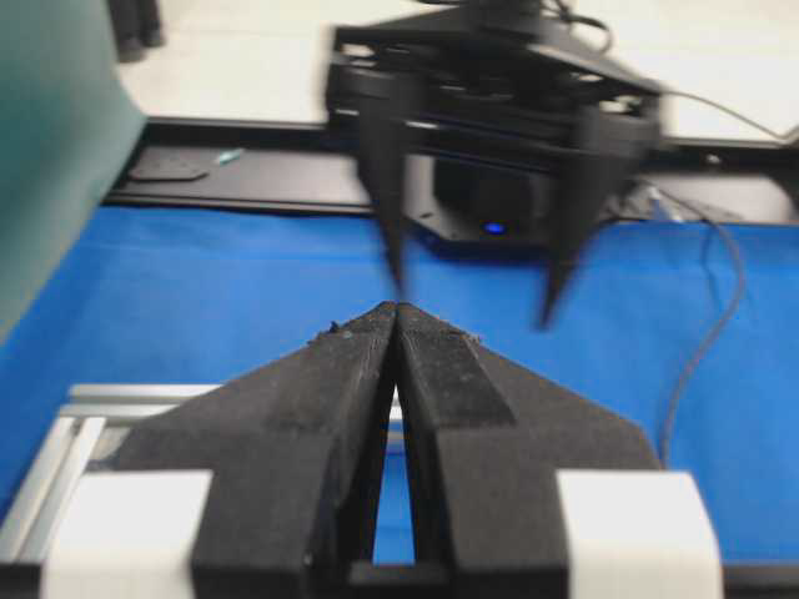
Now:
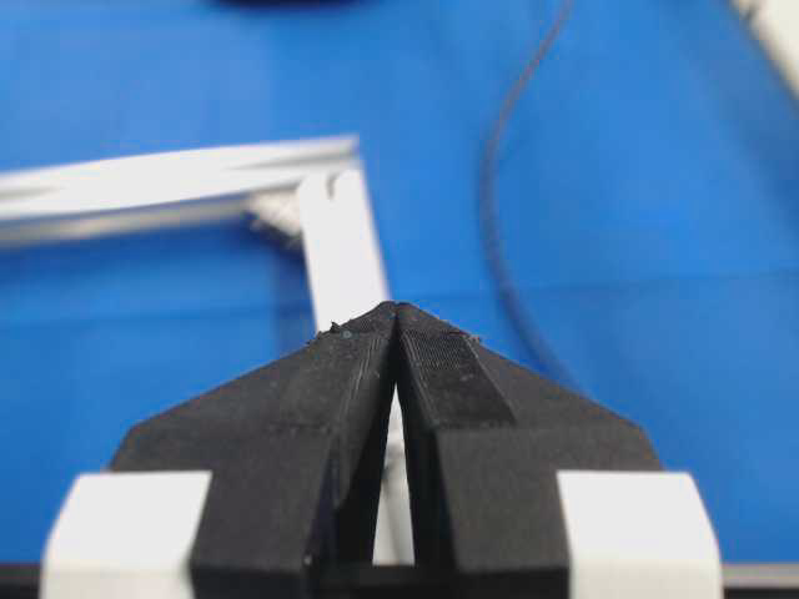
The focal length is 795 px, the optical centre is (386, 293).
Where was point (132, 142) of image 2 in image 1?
hidden
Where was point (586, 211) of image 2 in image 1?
[755, 481]
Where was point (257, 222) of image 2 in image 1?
hidden
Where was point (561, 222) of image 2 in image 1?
[732, 488]
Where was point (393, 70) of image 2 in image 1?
[575, 332]
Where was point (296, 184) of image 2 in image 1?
hidden
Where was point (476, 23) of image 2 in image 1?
[648, 298]
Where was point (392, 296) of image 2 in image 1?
hidden
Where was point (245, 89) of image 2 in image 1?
hidden
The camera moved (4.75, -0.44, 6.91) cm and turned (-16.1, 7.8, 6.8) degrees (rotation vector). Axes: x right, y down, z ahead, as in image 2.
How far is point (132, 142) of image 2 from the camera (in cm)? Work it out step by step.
Same point in image 1: hidden, so can't triangulate
Depth by eye ≈ 47.4 cm
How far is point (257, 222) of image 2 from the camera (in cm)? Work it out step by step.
Same point in image 1: hidden, so can't triangulate
Depth by eye ≈ 42.0 cm
